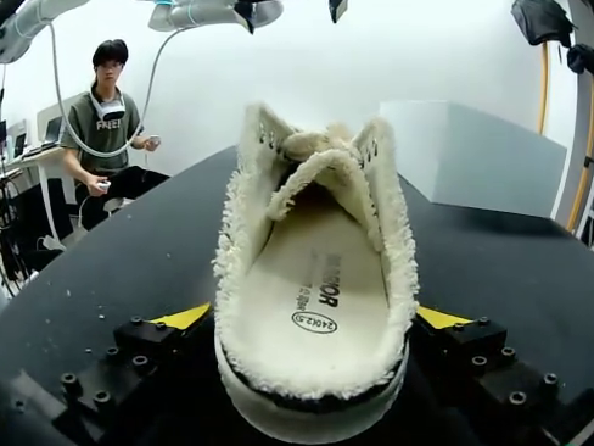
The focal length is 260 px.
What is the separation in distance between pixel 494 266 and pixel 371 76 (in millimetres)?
1429

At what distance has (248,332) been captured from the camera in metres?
0.078

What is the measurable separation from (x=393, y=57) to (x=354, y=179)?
59.93 inches

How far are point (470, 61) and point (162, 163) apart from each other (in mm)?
2191

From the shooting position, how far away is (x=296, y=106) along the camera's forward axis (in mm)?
1396

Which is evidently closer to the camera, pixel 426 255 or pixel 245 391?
pixel 245 391

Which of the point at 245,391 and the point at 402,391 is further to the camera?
the point at 402,391

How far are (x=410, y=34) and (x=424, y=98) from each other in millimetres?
420

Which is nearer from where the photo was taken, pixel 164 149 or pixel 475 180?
pixel 475 180

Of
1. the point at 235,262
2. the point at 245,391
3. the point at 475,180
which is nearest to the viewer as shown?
the point at 245,391

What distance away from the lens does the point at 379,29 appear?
1.138 m

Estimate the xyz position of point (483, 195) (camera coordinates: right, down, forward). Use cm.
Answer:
(27.3, -4.0, 30.1)

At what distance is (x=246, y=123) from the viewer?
0.118m

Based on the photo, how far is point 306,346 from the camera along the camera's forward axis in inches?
3.07

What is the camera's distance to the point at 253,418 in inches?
2.70

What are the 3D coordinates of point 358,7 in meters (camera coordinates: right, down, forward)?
(0.342, -1.282, 1.094)

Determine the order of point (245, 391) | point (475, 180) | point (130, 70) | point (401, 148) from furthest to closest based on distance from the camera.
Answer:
point (130, 70) → point (401, 148) → point (475, 180) → point (245, 391)

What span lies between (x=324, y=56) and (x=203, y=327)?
1547mm

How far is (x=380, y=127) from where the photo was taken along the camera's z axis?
11.4cm

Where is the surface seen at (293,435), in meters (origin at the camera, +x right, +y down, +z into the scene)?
(-0.002, 0.070, 0.063)

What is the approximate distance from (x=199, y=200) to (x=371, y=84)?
1380 mm

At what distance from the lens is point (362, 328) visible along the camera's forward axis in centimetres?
8.8

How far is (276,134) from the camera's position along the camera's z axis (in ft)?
0.515
